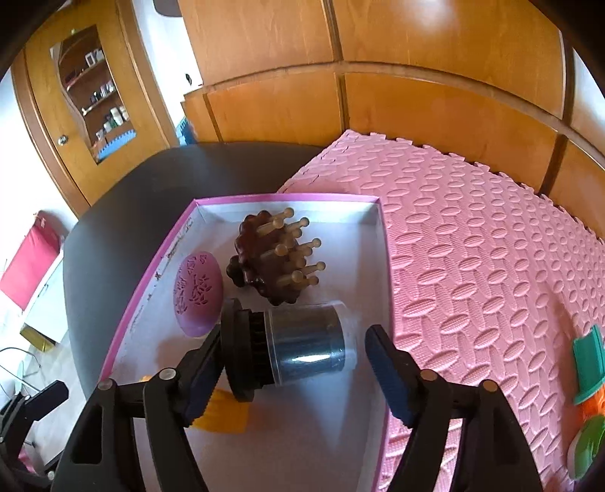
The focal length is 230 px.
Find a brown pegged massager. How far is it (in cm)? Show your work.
Location: (278, 261)
Endpoints: (238, 233), (314, 273)
Size in pixels = sqrt((314 - 238)^2 + (273 - 233)^2) = 86 px
Real size ≈ 5.2 cm
Distance from the camera = focal length * real size / size in pixels = 230 * 5.2 / 86 = 13.9 cm
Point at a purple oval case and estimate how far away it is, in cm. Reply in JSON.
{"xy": [197, 294], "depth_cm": 14.8}
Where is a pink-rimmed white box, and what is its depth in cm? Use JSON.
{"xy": [363, 235], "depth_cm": 19.3}
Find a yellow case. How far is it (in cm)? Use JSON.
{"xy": [223, 413], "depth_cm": 9.8}
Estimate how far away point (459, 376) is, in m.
0.114
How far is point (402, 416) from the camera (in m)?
0.063
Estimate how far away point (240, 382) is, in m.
0.093
